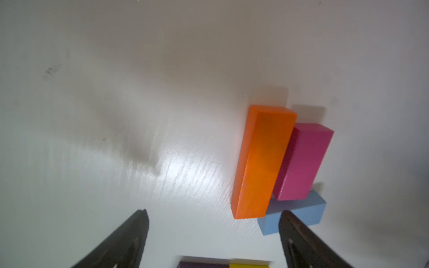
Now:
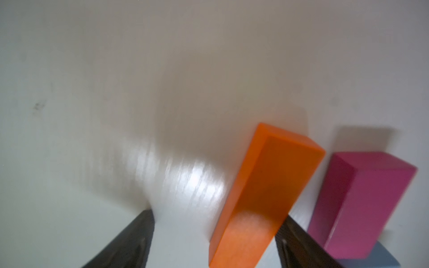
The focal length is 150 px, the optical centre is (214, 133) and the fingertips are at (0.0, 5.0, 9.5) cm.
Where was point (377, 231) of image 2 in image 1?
[312, 177]
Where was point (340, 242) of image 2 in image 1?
[290, 186]
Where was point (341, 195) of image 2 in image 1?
[291, 151]
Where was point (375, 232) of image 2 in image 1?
[311, 178]
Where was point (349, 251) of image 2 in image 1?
[295, 194]
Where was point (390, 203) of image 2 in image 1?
[319, 156]
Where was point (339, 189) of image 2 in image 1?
[290, 147]
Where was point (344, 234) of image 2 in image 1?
[293, 180]
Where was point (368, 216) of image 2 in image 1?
[307, 166]
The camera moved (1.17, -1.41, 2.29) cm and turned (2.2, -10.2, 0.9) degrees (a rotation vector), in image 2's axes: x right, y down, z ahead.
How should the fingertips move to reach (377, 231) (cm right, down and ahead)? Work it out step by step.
Match in image 1: (312, 177)
Lens distortion: small
Without the rotation = (312, 177) rotated by (-2.2, 10.2, -0.9) degrees = (358, 189)
Parallax in y = 189 - 231 = -42 px
Pixels from centre = 189 - 133 = 56 px
Depth = (focal length * move down - pixels from centre * move ahead) / parallax = (150 * (-1.41) - 56 * 2.29) / (-42) = (-211.5 - 128.24) / (-42) = -339.74 / (-42) = 8.1 cm
Right of the camera: about 8.9 cm
Down from the camera: about 4.9 cm
Offset = (right, down, depth) - fingertips = (8.9, 4.9, 8.1) - (0.0, 5.0, 9.5) = (8.9, -0.1, -1.4) cm
Between the fingers? no
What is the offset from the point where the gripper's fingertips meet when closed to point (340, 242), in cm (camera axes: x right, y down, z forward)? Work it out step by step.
Match in image 1: (290, 186)
Lens distortion: small
Without the rotation = (290, 186) rotated by (-2.2, 10.2, -0.9) degrees = (330, 198)
Parallax in y = 198 - 242 = -44 px
Pixels from centre = 198 - 133 = 65 px
Depth = (focal length * move down - pixels from centre * move ahead) / parallax = (150 * (-1.41) - 65 * 2.29) / (-44) = (-211.5 - 148.85) / (-44) = -360.35 / (-44) = 8.2 cm
Right of the camera: about 7.0 cm
Down from the camera: about 5.6 cm
Offset = (right, down, depth) - fingertips = (7.0, 5.6, 8.2) - (0.0, 5.0, 9.5) = (7.0, 0.6, -1.3) cm
Between the fingers? no
